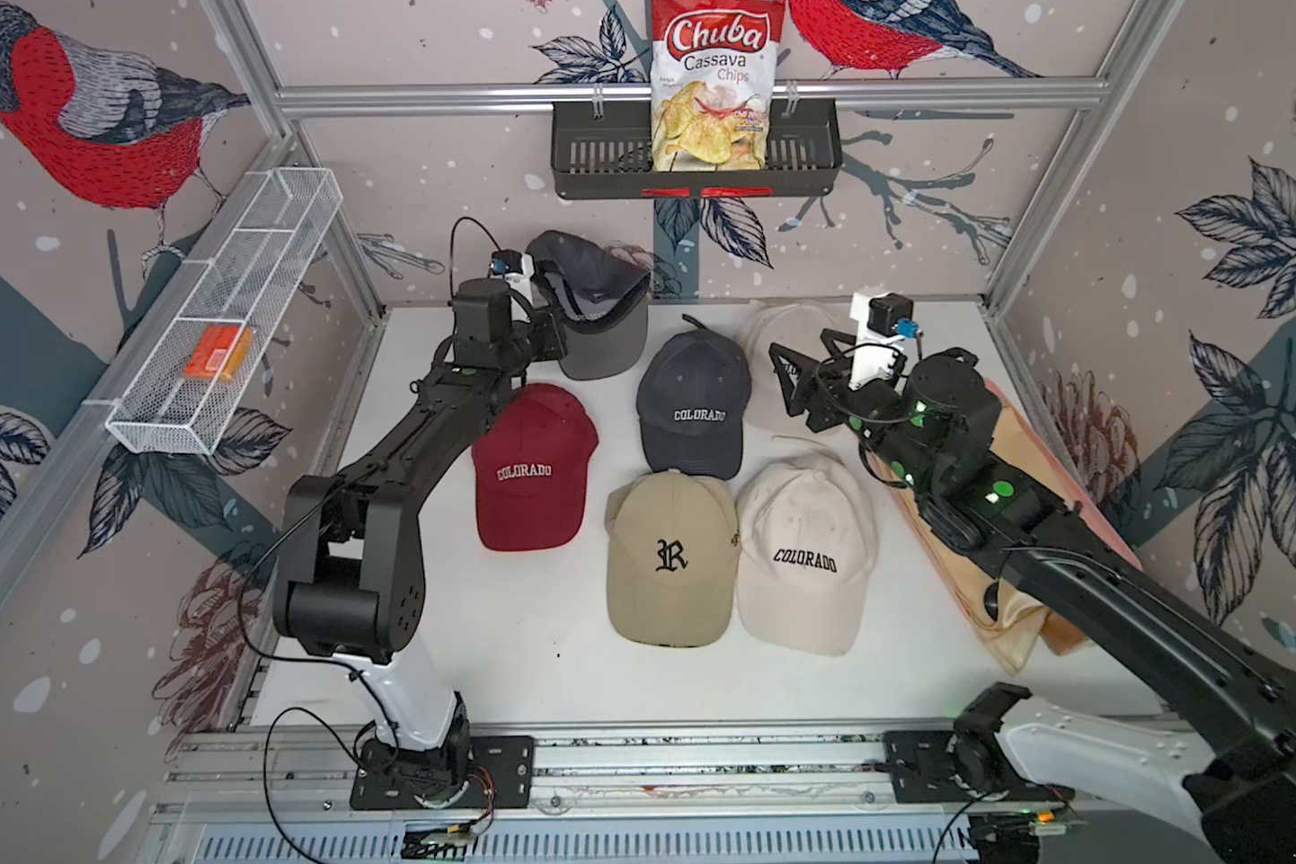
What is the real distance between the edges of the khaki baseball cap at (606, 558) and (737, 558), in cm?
17.8
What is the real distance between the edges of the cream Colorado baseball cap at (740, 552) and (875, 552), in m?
0.18
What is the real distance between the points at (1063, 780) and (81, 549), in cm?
95.9
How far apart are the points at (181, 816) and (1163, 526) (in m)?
1.26
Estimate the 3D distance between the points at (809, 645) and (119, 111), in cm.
100.9
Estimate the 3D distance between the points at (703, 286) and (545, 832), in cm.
87.9
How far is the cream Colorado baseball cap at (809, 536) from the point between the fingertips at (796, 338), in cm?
30.5
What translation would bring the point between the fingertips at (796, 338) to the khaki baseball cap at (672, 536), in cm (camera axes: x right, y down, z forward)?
-13.1, 25.5, 14.2
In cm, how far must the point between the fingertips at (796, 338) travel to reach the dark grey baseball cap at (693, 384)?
27.5
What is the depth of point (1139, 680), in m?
0.47
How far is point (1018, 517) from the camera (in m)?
0.52
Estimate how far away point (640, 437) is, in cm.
102.2
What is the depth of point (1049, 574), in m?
0.49
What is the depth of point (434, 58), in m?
0.93
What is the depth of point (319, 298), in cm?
111.4
